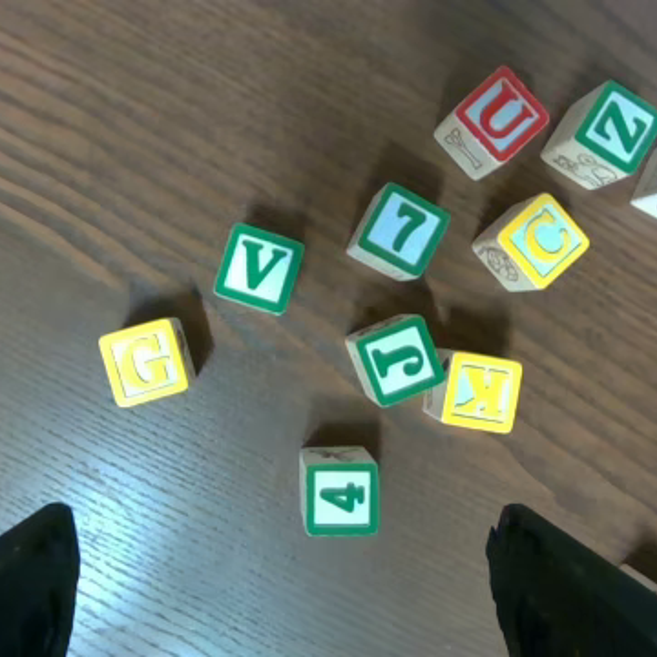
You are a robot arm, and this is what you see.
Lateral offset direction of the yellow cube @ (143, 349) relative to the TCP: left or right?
left

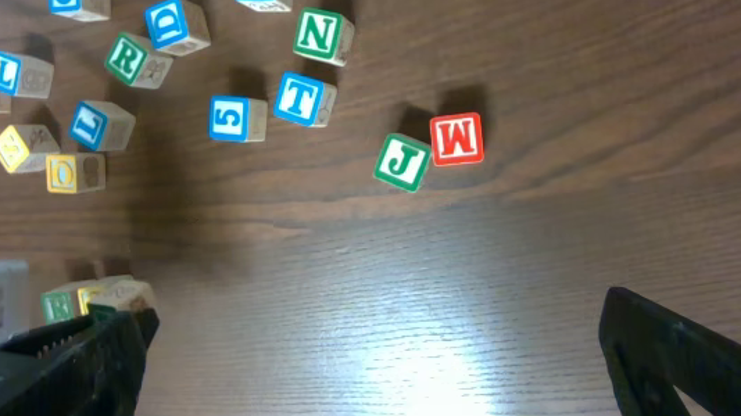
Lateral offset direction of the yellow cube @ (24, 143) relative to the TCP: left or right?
left

